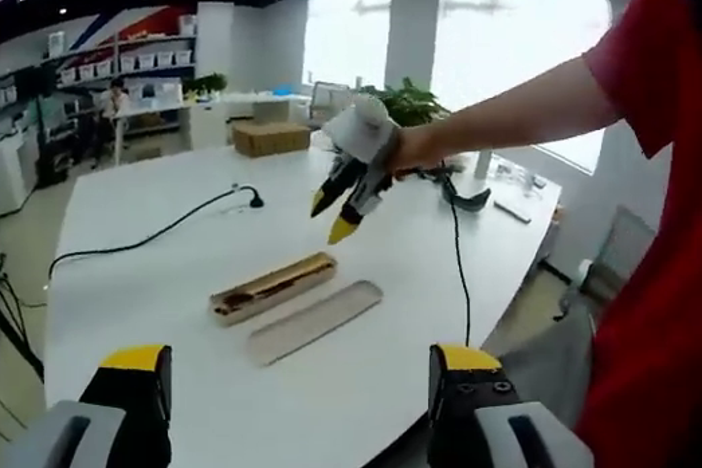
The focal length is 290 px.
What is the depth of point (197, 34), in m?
4.491
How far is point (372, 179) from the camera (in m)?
0.358
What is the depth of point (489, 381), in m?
0.071
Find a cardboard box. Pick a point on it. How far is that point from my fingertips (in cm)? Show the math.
Where the fingertips would meet: pixel (306, 327), depth ≈ 12.4 cm
Cardboard box: pixel (257, 141), depth ≈ 106.7 cm
Ahead = object depth - fingertip depth = 106.7 - 12.4 = 94.3 cm
Right of the fingertips ≈ -21.3 cm
Down from the fingertips ≈ -35.0 cm
Straight-line distance = √(ahead² + right² + down²) = √(94.3² + (-21.3)² + (-35.0)²) = 102.8 cm
